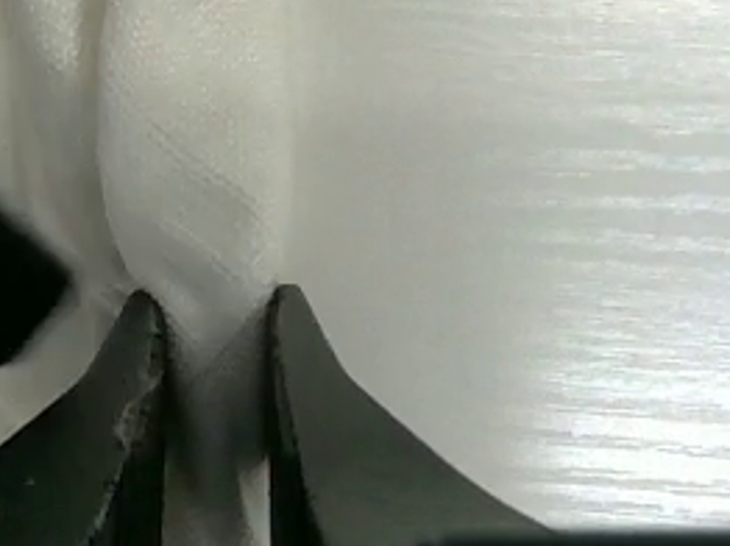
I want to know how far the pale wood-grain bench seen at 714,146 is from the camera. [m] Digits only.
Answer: 0.149
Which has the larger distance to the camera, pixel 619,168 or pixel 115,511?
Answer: pixel 619,168
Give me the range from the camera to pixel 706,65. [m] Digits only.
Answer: 0.147
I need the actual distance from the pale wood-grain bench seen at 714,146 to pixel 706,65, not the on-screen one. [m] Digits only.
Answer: 0.011
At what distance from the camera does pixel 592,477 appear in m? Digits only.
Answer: 0.157
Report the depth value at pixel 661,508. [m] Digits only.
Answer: 0.157
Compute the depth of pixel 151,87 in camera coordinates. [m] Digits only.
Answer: 0.146
